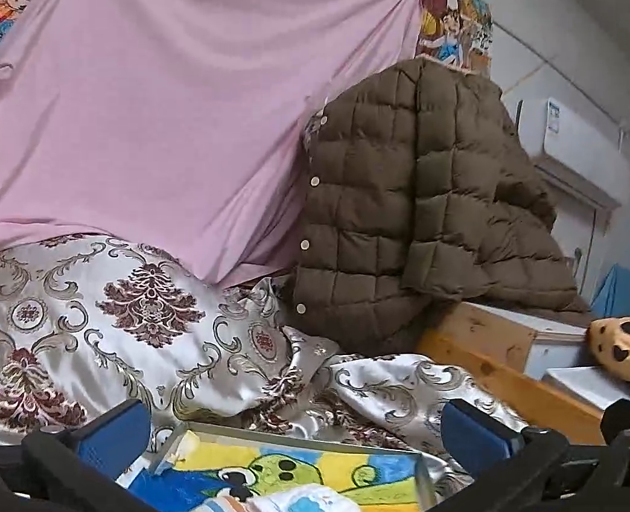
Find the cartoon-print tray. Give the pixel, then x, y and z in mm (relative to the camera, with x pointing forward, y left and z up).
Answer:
(425, 482), at (545, -153, -304)

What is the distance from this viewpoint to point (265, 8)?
3.761ft

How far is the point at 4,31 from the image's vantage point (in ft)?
2.849

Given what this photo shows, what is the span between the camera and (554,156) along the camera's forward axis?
154.4 centimetres

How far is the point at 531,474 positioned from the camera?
0.072 m

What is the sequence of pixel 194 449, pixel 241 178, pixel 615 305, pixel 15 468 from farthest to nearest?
pixel 615 305 → pixel 241 178 → pixel 194 449 → pixel 15 468

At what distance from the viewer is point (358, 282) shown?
910 mm

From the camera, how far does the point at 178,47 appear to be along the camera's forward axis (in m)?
1.030

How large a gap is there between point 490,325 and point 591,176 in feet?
4.454

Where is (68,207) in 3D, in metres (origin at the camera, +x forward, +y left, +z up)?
(0.854, 0.520, 0.112)

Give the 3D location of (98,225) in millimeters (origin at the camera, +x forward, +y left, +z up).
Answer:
(874, 453, 71)

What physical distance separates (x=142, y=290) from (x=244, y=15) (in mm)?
840

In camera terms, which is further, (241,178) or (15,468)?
(241,178)

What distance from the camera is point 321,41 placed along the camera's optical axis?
1222 mm

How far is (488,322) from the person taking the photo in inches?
30.47

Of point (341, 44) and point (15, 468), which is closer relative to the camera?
point (15, 468)

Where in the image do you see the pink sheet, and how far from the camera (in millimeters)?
(146, 120), 1016 millimeters

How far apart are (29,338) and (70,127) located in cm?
58.6

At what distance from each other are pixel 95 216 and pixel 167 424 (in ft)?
1.679
